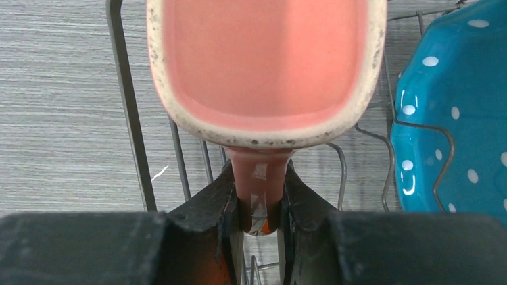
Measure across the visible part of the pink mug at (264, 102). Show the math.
Real size: about 5.6 cm
Opposite edges: (162, 102), (368, 102)
Size in pixels = 368 - 162 = 206 px
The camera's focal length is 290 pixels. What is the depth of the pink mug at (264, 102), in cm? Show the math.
Depth = focal length * real size / size in pixels = 290 * 5.6 / 206 = 7.9 cm
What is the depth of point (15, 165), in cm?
24.3
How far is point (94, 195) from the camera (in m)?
0.246
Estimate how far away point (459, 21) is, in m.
0.138
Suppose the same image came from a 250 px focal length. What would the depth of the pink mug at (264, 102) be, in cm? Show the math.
Depth = focal length * real size / size in pixels = 250 * 5.6 / 206 = 6.8 cm
